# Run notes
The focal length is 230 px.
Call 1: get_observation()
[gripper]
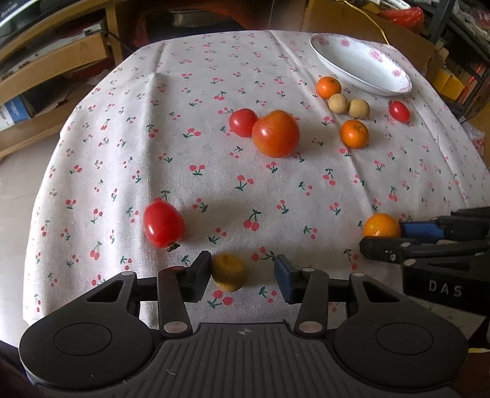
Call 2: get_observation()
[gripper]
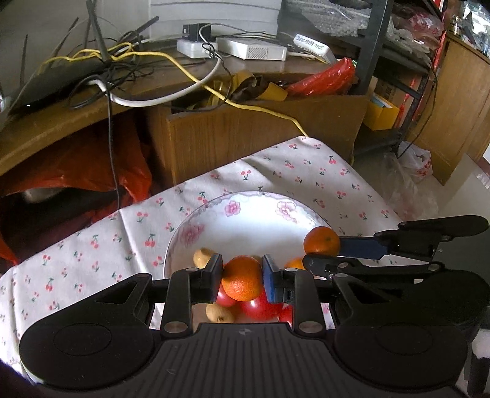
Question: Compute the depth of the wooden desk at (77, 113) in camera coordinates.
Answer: 7.9 in

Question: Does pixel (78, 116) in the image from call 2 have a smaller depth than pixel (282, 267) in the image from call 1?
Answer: no

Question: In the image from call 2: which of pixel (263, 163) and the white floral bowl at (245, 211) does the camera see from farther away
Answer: pixel (263, 163)

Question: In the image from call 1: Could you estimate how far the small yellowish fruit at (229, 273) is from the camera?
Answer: 5.5 in

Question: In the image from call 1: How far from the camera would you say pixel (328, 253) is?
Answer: 6.8 in

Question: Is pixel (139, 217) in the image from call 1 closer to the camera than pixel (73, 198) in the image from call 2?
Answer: yes

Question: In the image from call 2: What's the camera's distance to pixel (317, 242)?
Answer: 6.8 in

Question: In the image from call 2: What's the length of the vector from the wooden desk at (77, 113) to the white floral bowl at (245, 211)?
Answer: 9.3 in

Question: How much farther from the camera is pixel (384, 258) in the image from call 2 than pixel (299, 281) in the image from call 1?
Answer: 5.9 in

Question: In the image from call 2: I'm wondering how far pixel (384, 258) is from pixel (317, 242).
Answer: 5.9 in

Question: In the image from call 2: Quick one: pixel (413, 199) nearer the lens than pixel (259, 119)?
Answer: no

